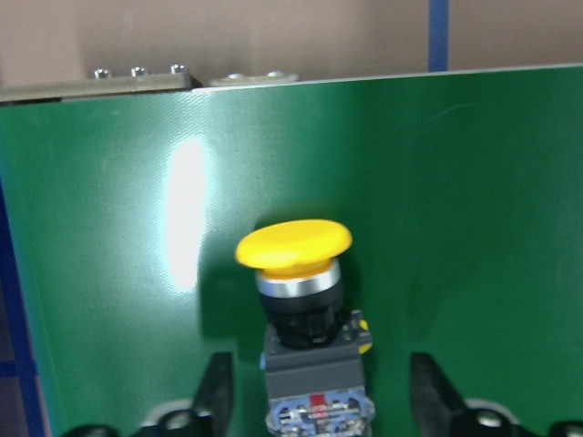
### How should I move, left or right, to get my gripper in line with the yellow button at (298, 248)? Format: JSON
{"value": "left"}

